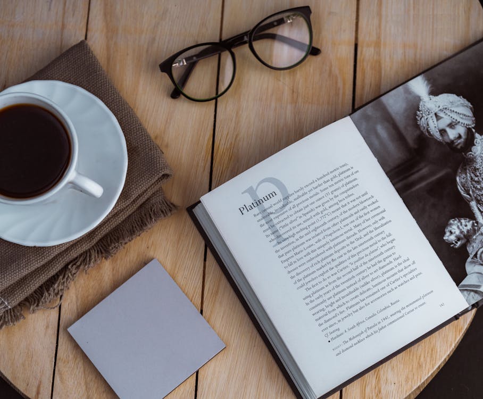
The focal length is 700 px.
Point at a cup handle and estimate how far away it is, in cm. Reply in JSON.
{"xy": [86, 185], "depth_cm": 53.8}
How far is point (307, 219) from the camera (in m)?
0.595
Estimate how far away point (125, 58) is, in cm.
63.4
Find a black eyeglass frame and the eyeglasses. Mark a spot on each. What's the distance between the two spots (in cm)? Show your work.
Black eyeglass frame: at (234, 44), depth ≈ 63.2 cm
Eyeglasses: at (261, 42), depth ≈ 63.6 cm
Gap in the image plane ≈ 2.5 cm
Depth gap = 63.6 - 63.2 = 0.4 cm
Straight-line distance = √(gap in the image plane² + depth gap²) = √(2.5² + 0.4²) = 2.5 cm
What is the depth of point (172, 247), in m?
0.623
